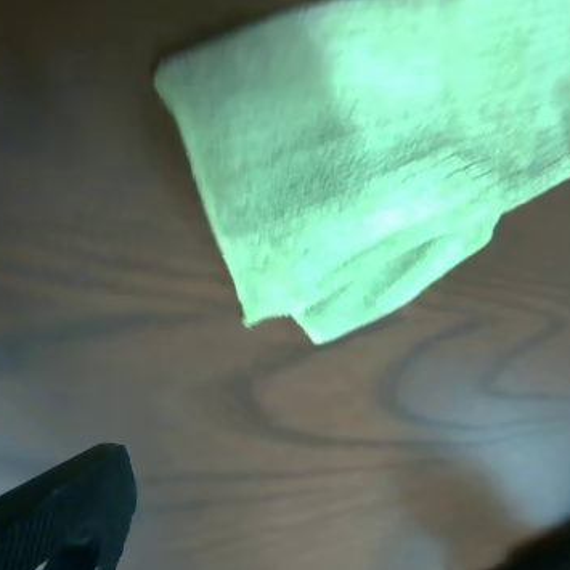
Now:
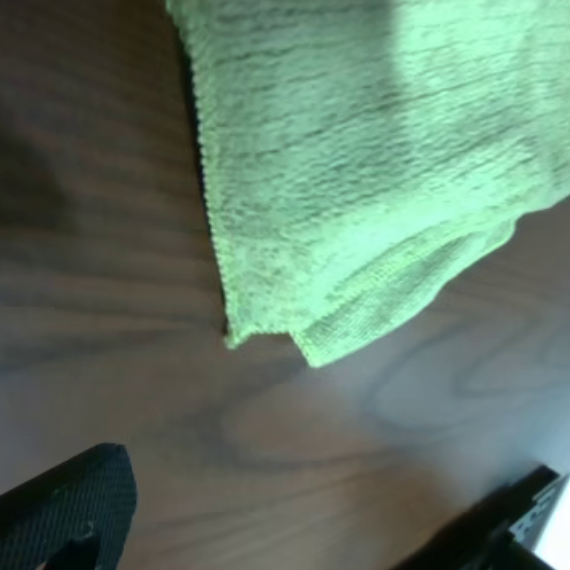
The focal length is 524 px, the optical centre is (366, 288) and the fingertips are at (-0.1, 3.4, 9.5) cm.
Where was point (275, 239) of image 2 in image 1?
[256, 235]
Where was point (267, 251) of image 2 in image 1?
[253, 245]
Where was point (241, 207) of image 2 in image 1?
[228, 215]
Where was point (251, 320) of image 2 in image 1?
[258, 304]
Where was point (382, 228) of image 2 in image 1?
[348, 230]
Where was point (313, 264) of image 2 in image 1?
[290, 252]
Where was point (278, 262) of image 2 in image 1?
[263, 253]
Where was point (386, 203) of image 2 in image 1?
[336, 205]
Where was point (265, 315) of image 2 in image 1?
[267, 299]
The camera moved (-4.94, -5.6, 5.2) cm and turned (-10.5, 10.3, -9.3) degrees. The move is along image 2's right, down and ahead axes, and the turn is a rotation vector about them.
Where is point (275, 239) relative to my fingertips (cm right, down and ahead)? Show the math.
In image 1: (256, 235)
Lens distortion: small
Corrected for the turn = (256, 235) rotated by (10.5, -10.3, 9.3) degrees = (166, 102)
Parallax in y = 102 - 239 = -137 px
Pixels from centre = 102 - 288 = -186 px
Depth = (focal length * move down - pixels from centre * move ahead) / parallax = (524 * (-5.6) - (-186) * 5.2) / (-137) = (-2934.4 - (-967.2)) / (-137) = -1967.2 / (-137) = 14.4 cm
Right of the camera = (x - centre x) * depth / focal length = (275 - 366) * 14.4 / 524 = -2.5 cm
Down from the camera = (y - centre y) * depth / focal length = (239 - 288) * 14.4 / 524 = -1.3 cm
From the fingertips = (right, down, depth) - fingertips = (-2.5, -1.3, 14.4) - (-0.1, 3.4, 9.5) = (-2.4, -4.7, 4.9) cm
Between the fingers? no
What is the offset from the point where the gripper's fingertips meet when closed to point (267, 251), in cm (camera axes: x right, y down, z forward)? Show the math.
In image 1: (253, 245)
Lens distortion: small
Corrected for the turn = (253, 245) rotated by (10.5, -10.3, 9.3) degrees = (161, 113)
Parallax in y = 113 - 251 = -138 px
Pixels from centre = 113 - 288 = -175 px
Depth = (focal length * move down - pixels from centre * move ahead) / parallax = (524 * (-5.6) - (-175) * 5.2) / (-138) = (-2934.4 - (-910)) / (-138) = -2024.4 / (-138) = 14.7 cm
Right of the camera = (x - centre x) * depth / focal length = (267 - 366) * 14.7 / 524 = -2.8 cm
Down from the camera = (y - centre y) * depth / focal length = (251 - 288) * 14.7 / 524 = -1.0 cm
From the fingertips = (right, down, depth) - fingertips = (-2.8, -1.0, 14.7) - (-0.1, 3.4, 9.5) = (-2.7, -4.4, 5.2) cm
Between the fingers? no
